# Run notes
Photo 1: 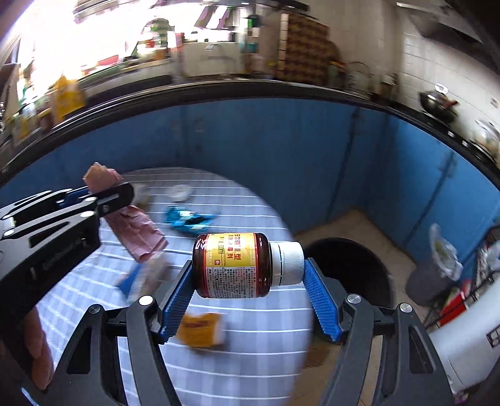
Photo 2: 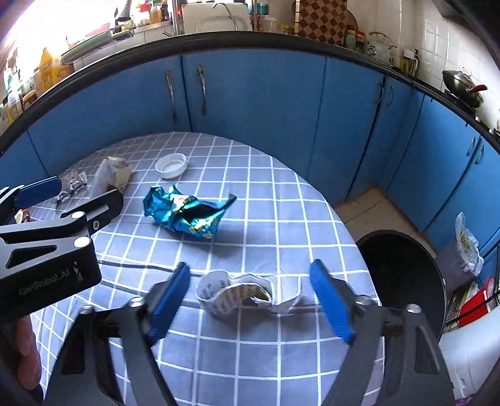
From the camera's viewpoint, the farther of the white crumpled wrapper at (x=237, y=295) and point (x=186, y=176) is point (x=186, y=176).
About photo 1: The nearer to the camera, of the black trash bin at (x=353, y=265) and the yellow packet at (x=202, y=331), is the yellow packet.
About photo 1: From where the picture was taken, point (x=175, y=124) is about 43 cm away.
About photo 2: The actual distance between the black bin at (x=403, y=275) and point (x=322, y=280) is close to 31 cm.
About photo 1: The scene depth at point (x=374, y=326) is 5 cm.
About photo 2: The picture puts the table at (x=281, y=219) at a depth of 17 cm.
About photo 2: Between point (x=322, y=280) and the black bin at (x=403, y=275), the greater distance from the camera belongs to the black bin at (x=403, y=275).
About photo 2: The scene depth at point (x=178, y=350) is 10 cm.
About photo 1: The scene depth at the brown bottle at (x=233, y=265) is 10 cm.
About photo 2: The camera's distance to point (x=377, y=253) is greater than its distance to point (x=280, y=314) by 15 cm.
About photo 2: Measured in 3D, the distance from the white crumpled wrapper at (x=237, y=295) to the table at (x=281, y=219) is 9 cm.
